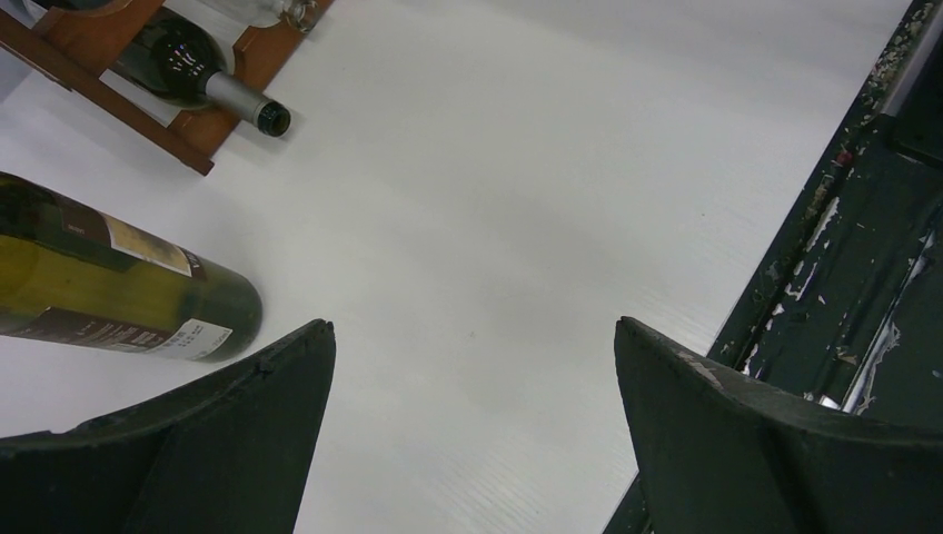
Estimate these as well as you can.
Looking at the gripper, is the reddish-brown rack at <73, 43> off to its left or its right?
left
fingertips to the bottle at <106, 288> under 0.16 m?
no
